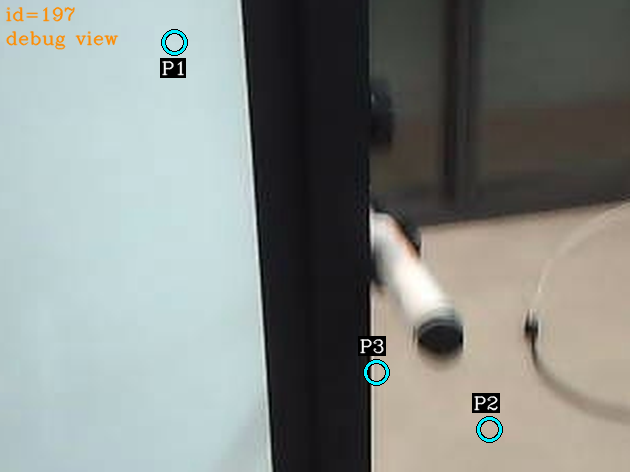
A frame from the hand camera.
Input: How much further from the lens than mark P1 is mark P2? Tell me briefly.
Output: 1.24m more distance.
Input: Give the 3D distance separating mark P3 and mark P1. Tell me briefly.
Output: It's about 1.43m.
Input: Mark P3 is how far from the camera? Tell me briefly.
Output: Roughly 1.68m.
